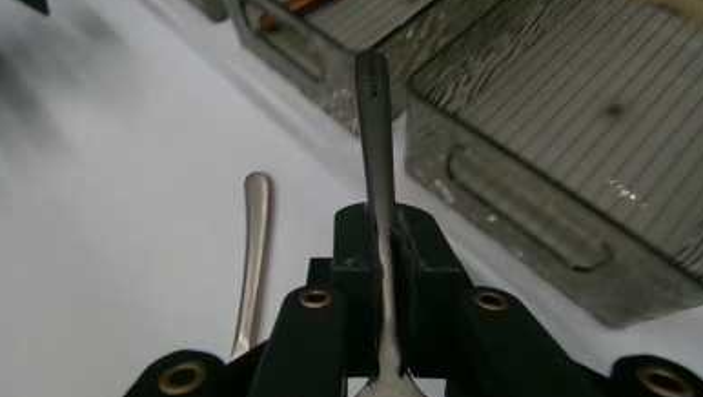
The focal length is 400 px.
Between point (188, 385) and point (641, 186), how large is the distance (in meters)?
0.269

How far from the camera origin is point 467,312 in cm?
6.8

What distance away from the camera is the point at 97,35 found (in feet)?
1.134

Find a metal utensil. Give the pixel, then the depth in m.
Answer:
(374, 124), 0.139 m

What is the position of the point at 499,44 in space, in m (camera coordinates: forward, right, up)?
(0.254, 0.094, 0.097)

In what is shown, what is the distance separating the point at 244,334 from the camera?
0.215 metres

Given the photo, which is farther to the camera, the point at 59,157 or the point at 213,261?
the point at 59,157

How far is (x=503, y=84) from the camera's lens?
281 millimetres

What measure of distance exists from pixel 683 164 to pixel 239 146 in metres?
0.280

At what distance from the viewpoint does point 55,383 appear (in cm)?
21.2

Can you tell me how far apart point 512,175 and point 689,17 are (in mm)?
247

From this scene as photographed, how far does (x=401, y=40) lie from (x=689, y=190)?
188mm

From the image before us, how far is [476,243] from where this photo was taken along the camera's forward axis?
0.230 metres

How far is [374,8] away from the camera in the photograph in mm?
329

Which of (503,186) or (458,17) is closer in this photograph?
(503,186)

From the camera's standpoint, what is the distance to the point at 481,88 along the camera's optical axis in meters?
0.279

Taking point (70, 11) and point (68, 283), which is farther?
point (70, 11)

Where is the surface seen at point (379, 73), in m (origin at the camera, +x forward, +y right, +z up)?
(0.148, 0.010, 0.046)
